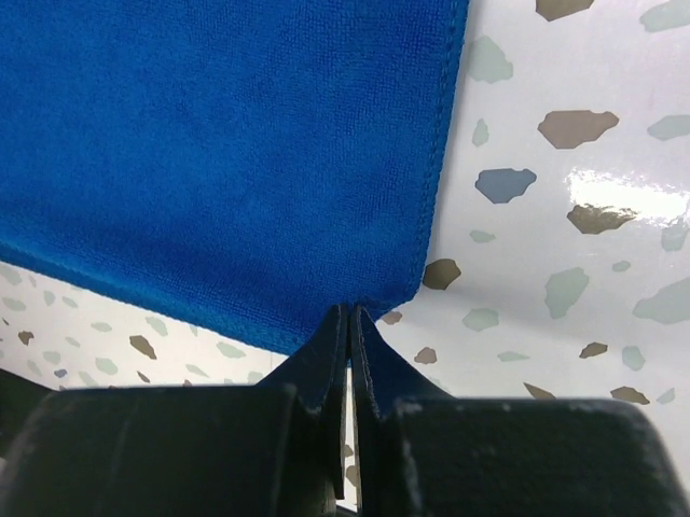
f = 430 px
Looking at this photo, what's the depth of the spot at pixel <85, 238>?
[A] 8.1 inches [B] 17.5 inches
[A]
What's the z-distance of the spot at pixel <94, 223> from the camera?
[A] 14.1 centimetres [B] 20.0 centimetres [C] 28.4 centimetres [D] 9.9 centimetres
[B]
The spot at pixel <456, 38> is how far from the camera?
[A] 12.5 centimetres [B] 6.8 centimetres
[A]
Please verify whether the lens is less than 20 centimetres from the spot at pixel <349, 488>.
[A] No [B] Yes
[B]
